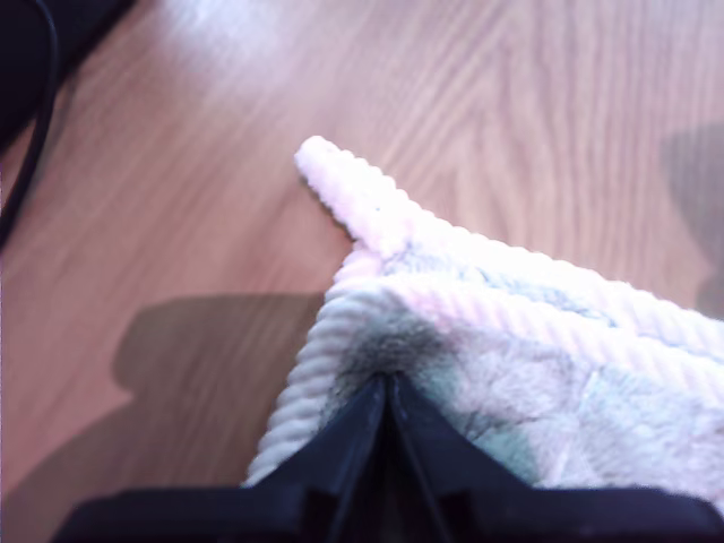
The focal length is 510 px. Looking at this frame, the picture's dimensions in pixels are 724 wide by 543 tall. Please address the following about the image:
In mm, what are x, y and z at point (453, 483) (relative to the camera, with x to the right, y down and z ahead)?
(13, 32, 80)

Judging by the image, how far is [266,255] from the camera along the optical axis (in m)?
0.157

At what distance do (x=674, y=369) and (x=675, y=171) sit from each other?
63 mm

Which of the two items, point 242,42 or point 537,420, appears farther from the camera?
point 242,42

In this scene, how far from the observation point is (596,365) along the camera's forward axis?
12.5 cm

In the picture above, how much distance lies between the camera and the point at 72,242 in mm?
167

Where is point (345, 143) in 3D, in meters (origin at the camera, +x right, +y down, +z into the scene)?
(-0.008, -0.045, 0.171)

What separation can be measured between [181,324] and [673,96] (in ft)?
0.552

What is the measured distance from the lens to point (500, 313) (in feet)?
0.429

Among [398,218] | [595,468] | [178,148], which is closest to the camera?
[595,468]

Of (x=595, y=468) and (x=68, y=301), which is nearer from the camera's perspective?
(x=595, y=468)

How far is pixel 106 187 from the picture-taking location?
0.174m

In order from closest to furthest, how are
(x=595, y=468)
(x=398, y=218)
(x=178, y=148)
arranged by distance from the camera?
1. (x=595, y=468)
2. (x=398, y=218)
3. (x=178, y=148)

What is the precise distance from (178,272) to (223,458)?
58mm

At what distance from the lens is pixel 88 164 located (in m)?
0.179

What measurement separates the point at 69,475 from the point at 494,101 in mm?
168

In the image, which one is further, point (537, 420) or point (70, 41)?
point (70, 41)

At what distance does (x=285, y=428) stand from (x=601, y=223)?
10.5 cm

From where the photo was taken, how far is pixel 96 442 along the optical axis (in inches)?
5.49

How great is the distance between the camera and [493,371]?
0.128 meters

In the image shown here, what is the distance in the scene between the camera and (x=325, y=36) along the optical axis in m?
0.191

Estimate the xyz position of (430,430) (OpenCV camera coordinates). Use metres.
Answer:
(0.012, 0.029, 0.098)

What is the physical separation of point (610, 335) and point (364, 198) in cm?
7.5
